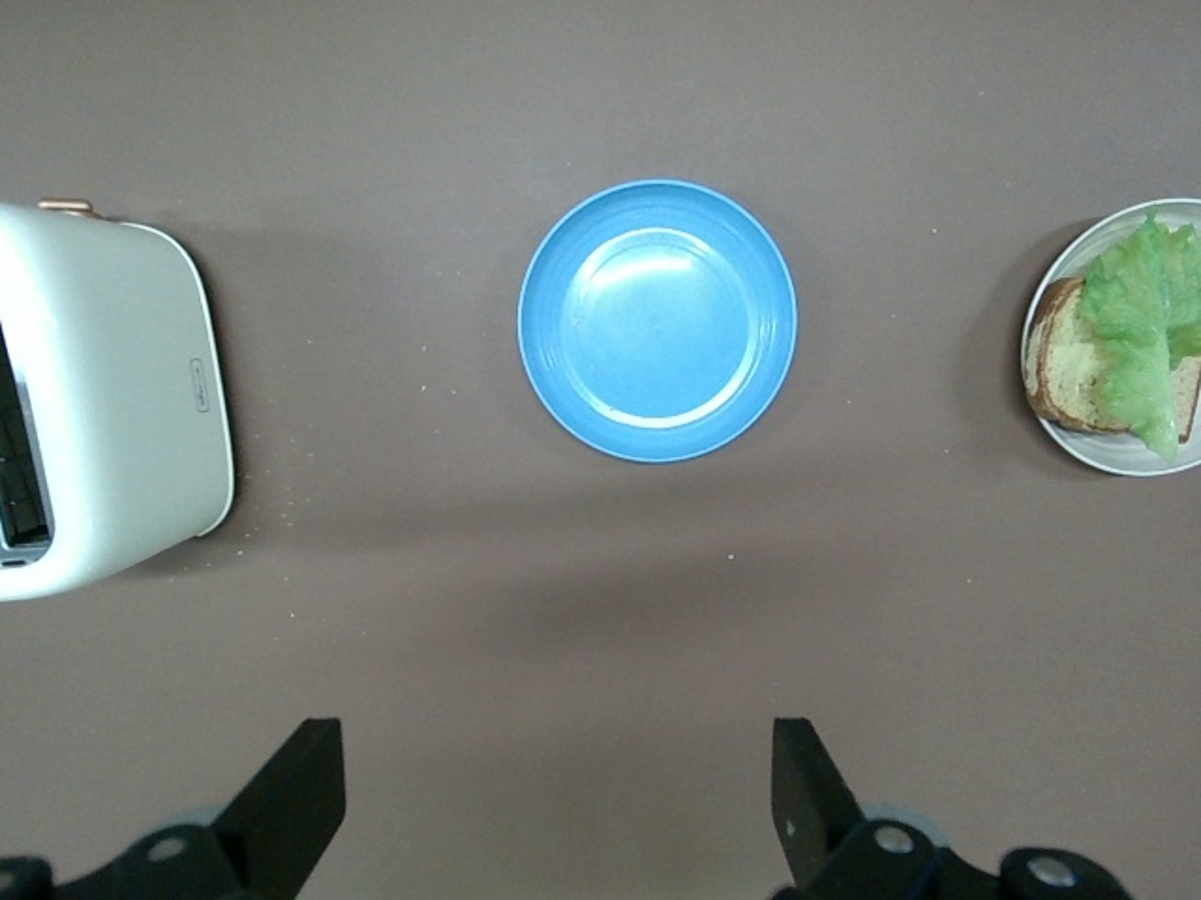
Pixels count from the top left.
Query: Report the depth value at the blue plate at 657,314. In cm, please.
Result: about 53.1 centimeters
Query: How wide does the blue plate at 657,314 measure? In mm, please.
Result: about 198 millimeters
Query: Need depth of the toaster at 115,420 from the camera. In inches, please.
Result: about 16.4 inches
